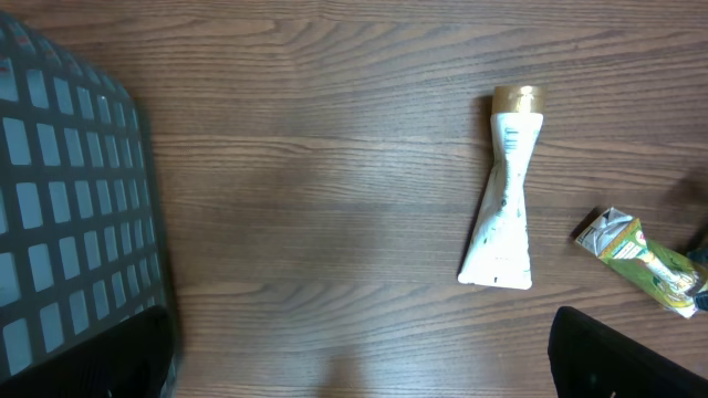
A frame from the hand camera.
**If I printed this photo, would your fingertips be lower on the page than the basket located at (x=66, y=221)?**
Yes.

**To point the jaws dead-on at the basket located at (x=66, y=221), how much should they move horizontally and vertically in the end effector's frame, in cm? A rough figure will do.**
The alignment correction needed for the basket located at (x=66, y=221) in the end effector's frame is 19 centimetres left and 4 centimetres down.

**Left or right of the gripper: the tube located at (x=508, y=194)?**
I'd say right.

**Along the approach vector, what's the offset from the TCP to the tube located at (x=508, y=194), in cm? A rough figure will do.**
Roughly 25 centimetres ahead of the tips.

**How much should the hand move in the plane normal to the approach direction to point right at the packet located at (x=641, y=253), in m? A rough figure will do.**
To line the gripper up with the packet located at (x=641, y=253) in its own frame, it should move 0.28 metres right and 0.13 metres down.

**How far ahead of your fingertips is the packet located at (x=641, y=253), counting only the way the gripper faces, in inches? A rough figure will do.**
Around 9 inches to go.

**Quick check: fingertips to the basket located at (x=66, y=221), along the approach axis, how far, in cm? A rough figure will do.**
Around 13 centimetres to go.

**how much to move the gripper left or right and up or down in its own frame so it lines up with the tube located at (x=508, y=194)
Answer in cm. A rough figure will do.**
To line the gripper up with the tube located at (x=508, y=194) in its own frame, it should move 15 centimetres right and 8 centimetres down.

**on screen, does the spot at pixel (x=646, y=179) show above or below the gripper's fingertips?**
The spot at pixel (x=646, y=179) appears above the gripper's fingertips in the picture.

